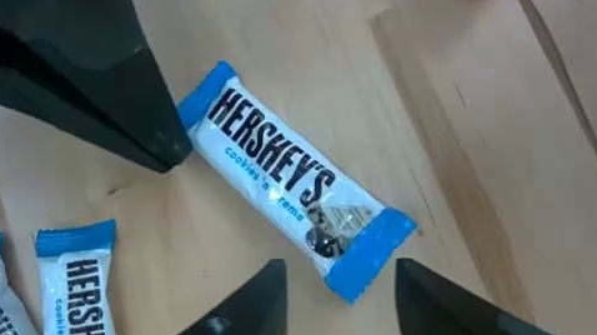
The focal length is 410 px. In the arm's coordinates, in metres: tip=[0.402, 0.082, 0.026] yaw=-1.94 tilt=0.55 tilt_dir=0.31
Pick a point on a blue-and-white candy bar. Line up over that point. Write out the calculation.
Blue-and-white candy bar: pixel (291, 181)
Where the gripper would land: (369, 274)
Offset right in the image ~ -0.025 m
Offset up in the image ~ 0.030 m
Image right, in the arm's axes = (cos(yaw), sin(yaw)) = (cos(-1.94), sin(-1.94)) = (-0.361, -0.933)
Image up, in the arm's axes = (-sin(yaw), cos(yaw)) = (0.933, -0.361)
Move = offset right * image right + offset up * image up = -0.025 * (-0.361, -0.933) + 0.030 * (0.933, -0.361) = (0.037, 0.012) m
New position = tip + move = (0.402, 0.082) + (0.037, 0.012) = (0.439, 0.094) m
Length of the move = sqrt(0.037**2 + 0.012**2) = 0.039 m
Lined up to begin with (within 0.02 m)? 0.039 >= 0.02, so no
